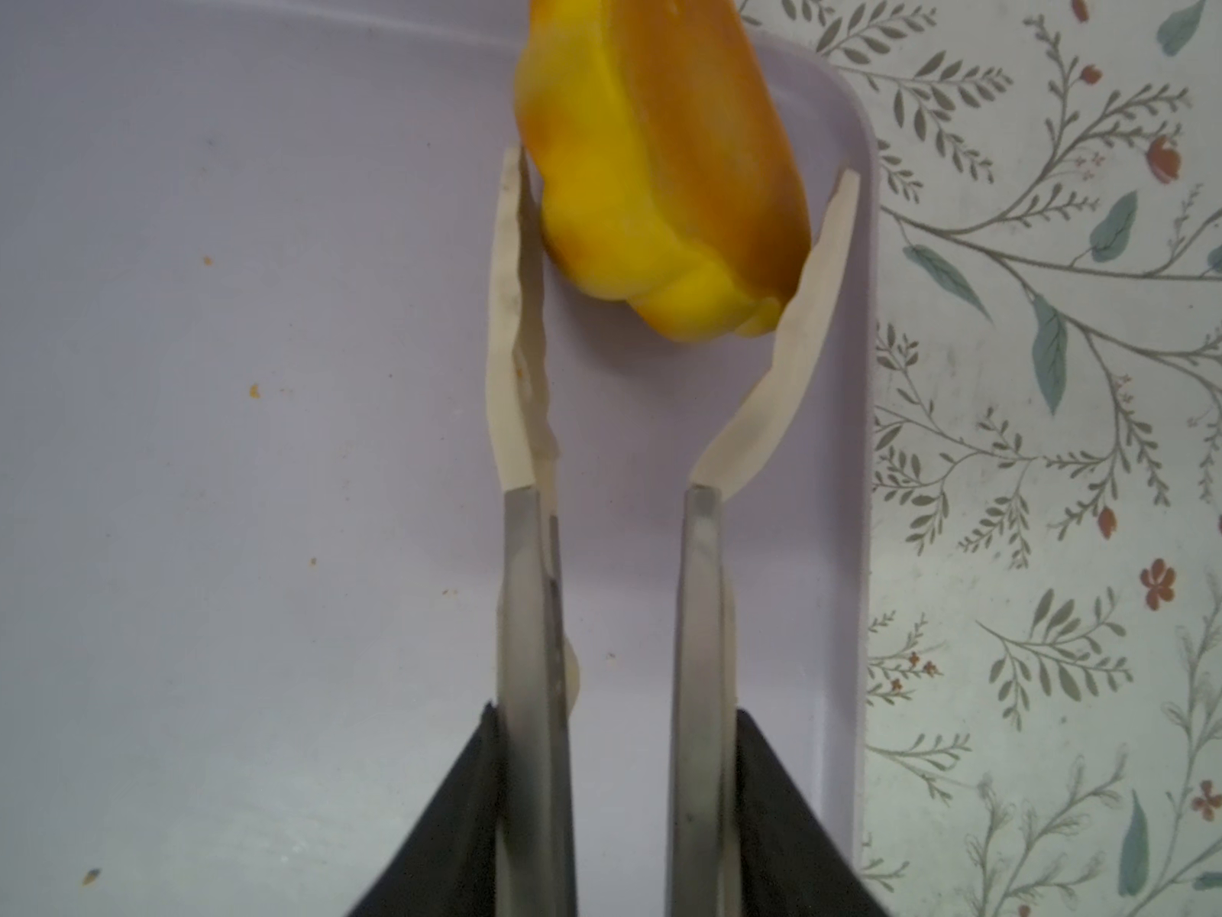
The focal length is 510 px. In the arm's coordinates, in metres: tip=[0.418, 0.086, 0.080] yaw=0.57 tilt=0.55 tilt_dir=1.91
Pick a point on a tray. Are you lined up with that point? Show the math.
Tray: pixel (199, 504)
Going straight down, the gripper lands at: (585, 640)
Gap right in the picture ≈ -0.104 m
Gap up in the picture ≈ 0.039 m
Picture right, in the arm's axes = (cos(yaw), sin(yaw)) = (cos(0.57), sin(0.57)) = (0.842, 0.540)
Picture up, in the arm's axes = (-sin(yaw), cos(yaw)) = (-0.540, 0.842)
Move = gap right × picture right + gap up × picture up = -0.104 × (0.842, 0.540) + 0.039 × (-0.540, 0.842) = (-0.109, -0.023) m
Target = tip + move = (0.418, 0.086) + (-0.109, -0.023) = (0.309, 0.063) m
Distance to move = √((-0.109)² + (-0.023)²) = 0.111 m
Lined up (within 0.02 m)? 0.111 ≥ 0.02, so no
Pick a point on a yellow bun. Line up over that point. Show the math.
Yellow bun: pixel (642, 106)
Going straight down, the gripper lands at: (585, 640)
Gap right in the picture ≈ 0.004 m
Gap up in the picture ≈ 0.107 m
Picture right, in the arm's axes = (cos(yaw), sin(yaw)) = (cos(0.57), sin(0.57)) = (0.842, 0.540)
Picture up, in the arm's axes = (-sin(yaw), cos(yaw)) = (-0.540, 0.842)
Move = gap right × picture right + gap up × picture up = 0.004 × (0.842, 0.540) + 0.107 × (-0.540, 0.842) = (-0.054, 0.092) m
Target = tip + move = (0.418, 0.086) + (-0.054, 0.092) = (0.364, 0.178) m
Distance to move = √((-0.054)² + 0.092²) = 0.107 m
Already lined up (within 0.02 m)? 0.107 ≥ 0.02, so no
